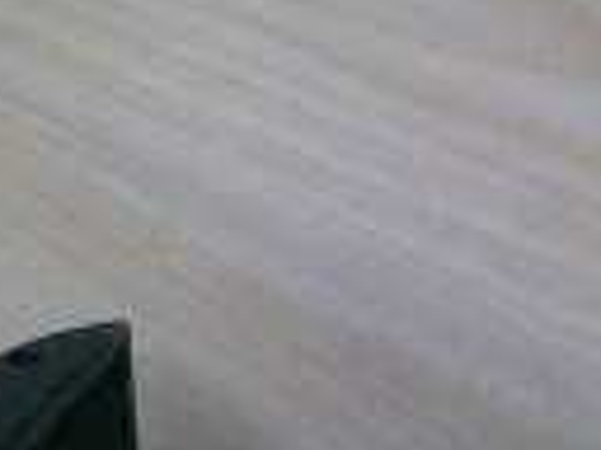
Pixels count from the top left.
### i need the depth for the point at column 349, row 21
13.9 cm

### Where along the depth axis is the table at column 495, row 25, counting from the camera?
13.6 cm

### Can you measure the table at column 495, row 25 to the point at column 53, row 72?
5.8 cm

### Along the viewing direction, how far away is the point at column 119, row 339?
8.4 cm

